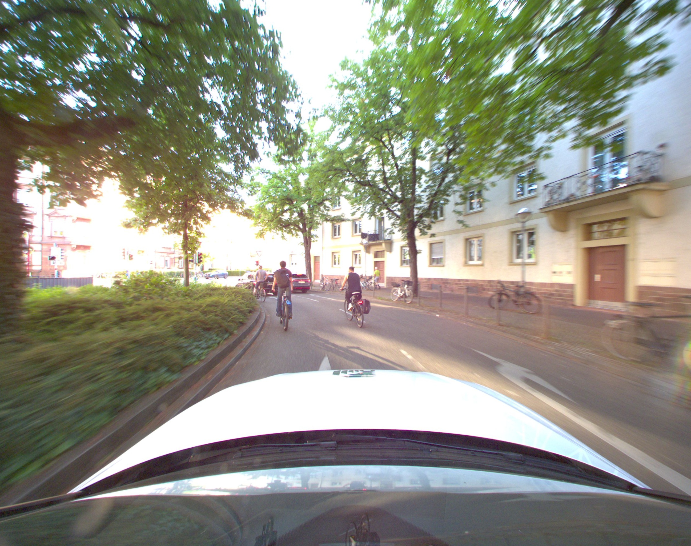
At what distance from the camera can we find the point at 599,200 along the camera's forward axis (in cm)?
874

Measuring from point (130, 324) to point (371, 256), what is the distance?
19731mm

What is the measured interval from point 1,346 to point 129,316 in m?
2.30

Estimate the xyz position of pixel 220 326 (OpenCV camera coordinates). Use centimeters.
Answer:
(-261, 110, 520)

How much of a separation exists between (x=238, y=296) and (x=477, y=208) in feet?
44.3

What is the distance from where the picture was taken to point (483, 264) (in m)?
14.3

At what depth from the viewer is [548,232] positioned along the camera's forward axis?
11.1m

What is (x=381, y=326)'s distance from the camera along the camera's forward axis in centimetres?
732

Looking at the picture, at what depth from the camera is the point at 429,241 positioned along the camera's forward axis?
18215 millimetres

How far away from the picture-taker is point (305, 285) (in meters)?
18.9

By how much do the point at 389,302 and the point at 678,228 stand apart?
9.79 meters

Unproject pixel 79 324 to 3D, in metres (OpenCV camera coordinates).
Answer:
(-4.74, 0.92, 4.52)

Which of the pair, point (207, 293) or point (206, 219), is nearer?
point (207, 293)

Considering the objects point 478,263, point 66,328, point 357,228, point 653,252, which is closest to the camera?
point 66,328

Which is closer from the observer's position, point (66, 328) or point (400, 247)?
point (66, 328)

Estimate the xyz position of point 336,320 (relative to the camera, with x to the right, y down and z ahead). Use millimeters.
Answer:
(-463, 1555, 8338)

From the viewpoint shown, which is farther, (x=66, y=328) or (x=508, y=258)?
(x=508, y=258)

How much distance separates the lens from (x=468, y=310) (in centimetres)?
999

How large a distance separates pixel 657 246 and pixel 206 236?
18425 millimetres

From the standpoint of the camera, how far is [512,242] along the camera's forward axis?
1280cm

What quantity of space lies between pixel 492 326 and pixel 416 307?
4.01 metres

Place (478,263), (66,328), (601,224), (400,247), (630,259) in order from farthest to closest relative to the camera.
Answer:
(400,247)
(478,263)
(601,224)
(630,259)
(66,328)

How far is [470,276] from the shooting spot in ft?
50.0
